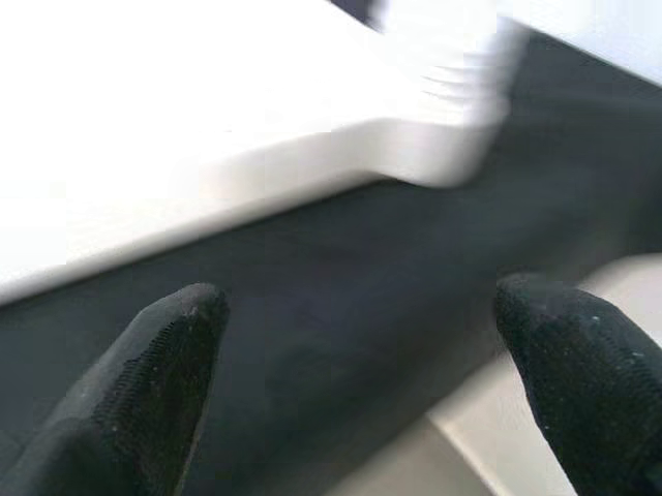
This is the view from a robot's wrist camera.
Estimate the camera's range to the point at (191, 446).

about 8.0cm

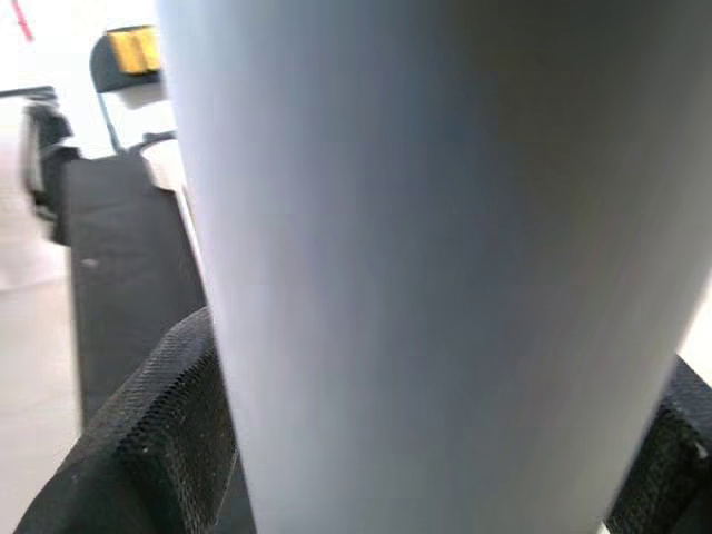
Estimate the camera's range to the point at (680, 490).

about 6.1cm

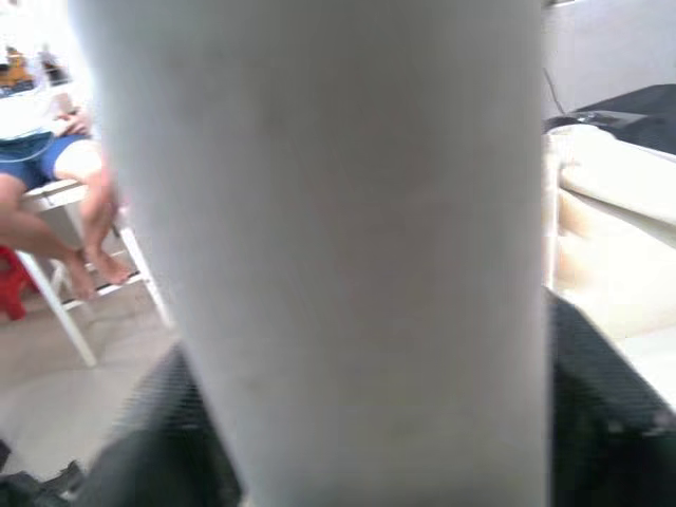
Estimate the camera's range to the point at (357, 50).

about 4.3cm

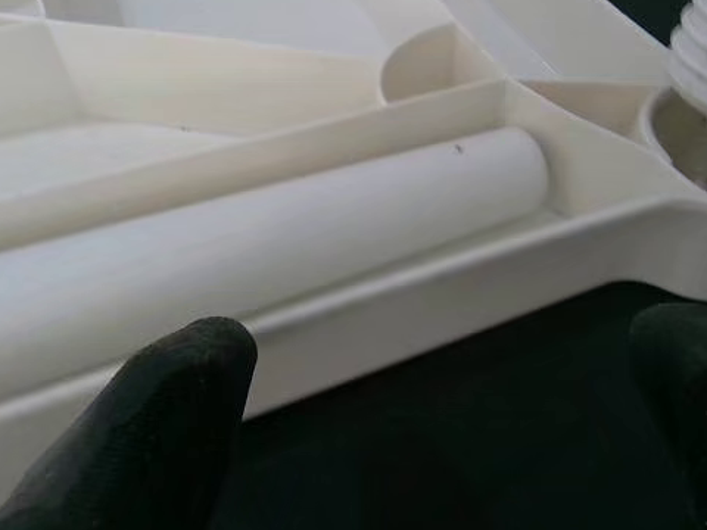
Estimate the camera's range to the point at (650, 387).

about 8.8cm

